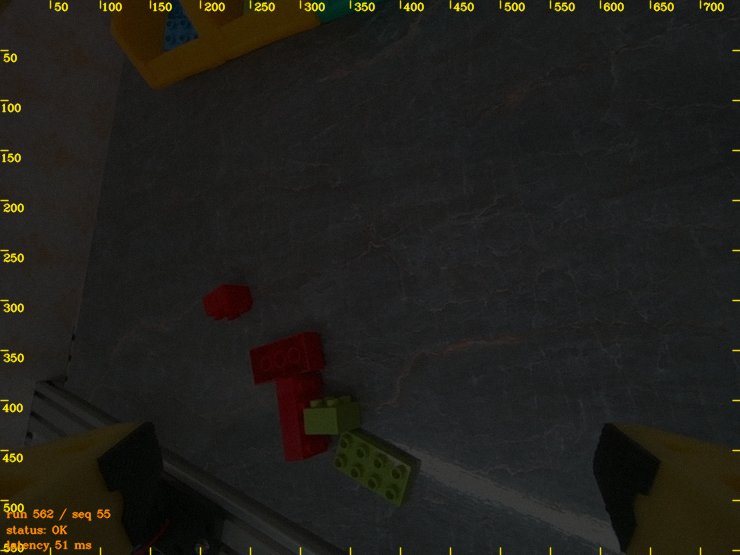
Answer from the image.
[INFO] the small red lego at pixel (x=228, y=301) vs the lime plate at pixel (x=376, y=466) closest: lime plate
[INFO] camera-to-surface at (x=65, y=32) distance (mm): 615
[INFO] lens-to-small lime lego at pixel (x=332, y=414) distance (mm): 333
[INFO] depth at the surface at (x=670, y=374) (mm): 253
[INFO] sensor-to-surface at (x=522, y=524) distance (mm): 286
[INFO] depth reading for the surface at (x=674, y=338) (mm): 253
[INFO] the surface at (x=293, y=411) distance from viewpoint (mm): 353
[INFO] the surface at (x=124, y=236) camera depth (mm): 560
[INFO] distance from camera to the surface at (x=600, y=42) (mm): 288
